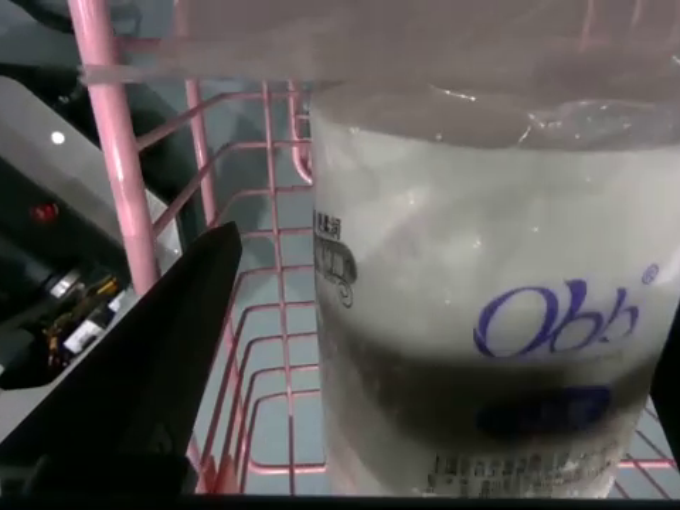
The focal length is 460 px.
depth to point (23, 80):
21 in
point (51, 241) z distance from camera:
25 in
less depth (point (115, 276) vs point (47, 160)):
Point (47, 160)
